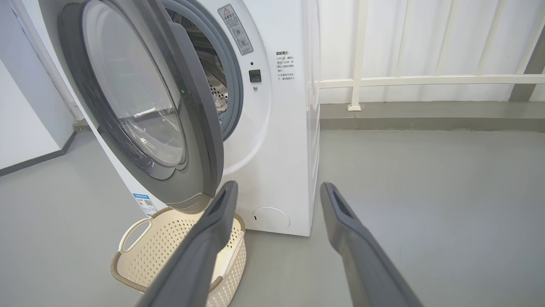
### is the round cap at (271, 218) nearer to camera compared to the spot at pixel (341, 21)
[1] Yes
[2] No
1

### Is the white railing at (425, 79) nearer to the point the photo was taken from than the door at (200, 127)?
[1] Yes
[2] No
2

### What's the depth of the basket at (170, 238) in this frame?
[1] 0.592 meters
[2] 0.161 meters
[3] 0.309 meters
1

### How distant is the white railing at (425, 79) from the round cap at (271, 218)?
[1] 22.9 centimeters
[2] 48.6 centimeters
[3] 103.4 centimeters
3

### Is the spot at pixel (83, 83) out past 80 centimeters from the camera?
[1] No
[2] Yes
1

